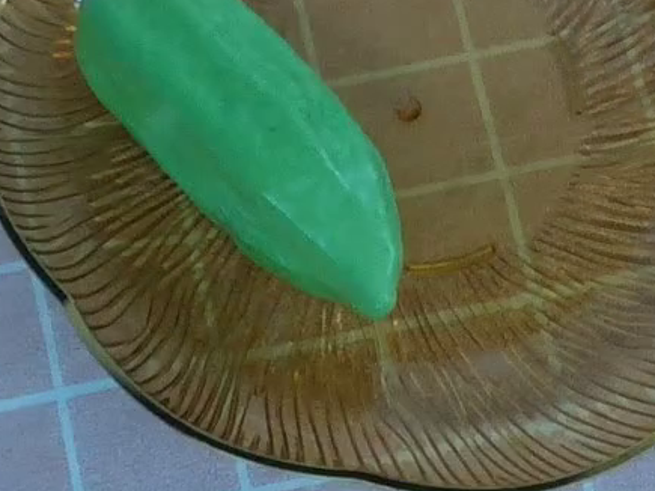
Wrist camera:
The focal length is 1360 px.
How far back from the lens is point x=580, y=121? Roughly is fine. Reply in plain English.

It's about 0.42 m away.

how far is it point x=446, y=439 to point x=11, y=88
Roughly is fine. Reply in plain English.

It's about 0.16 m.

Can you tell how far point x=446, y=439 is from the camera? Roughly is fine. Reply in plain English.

Its depth is about 0.37 m.

